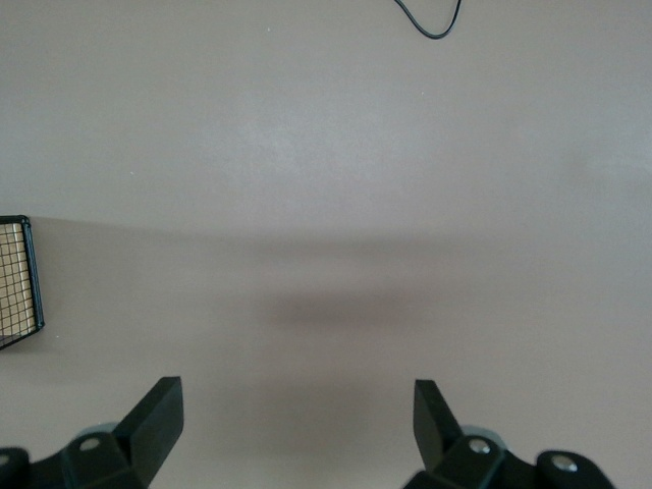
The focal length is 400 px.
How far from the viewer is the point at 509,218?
523mm

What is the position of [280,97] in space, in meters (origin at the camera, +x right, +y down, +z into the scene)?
(-0.061, -0.189, 0.499)

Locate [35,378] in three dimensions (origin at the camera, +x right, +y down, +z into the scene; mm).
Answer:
(-413, 186, 549)

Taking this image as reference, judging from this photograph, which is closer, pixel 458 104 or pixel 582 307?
pixel 458 104

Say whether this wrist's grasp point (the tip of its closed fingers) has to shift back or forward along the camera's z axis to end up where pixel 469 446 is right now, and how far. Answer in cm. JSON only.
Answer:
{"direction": "back", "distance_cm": 5.9}

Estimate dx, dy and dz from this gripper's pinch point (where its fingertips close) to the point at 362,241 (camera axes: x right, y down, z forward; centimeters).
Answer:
(5.5, -6.5, 36.2)

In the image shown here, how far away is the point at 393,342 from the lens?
545 millimetres

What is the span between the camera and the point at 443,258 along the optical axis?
530 millimetres

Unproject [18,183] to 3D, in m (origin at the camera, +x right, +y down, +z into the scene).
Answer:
(-0.405, -0.081, 0.511)

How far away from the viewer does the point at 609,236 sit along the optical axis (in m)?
0.528

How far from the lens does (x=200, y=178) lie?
1.679 feet

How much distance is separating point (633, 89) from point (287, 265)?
19.72 inches

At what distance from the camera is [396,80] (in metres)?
0.498

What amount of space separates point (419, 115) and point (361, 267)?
8.29 inches

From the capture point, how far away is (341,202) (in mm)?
518

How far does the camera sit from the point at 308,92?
1.635ft

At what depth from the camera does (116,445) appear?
0.111 m

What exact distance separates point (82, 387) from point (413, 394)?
0.467 m

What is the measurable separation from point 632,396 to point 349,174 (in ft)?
1.685

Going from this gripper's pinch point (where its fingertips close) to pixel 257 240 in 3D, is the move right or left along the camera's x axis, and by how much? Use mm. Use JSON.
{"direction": "left", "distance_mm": 84}

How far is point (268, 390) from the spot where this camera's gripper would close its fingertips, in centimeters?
42.0

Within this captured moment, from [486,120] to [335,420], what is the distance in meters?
0.456

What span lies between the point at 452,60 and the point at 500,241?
0.243 metres

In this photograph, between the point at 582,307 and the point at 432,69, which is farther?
the point at 582,307

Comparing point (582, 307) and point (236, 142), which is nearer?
point (236, 142)
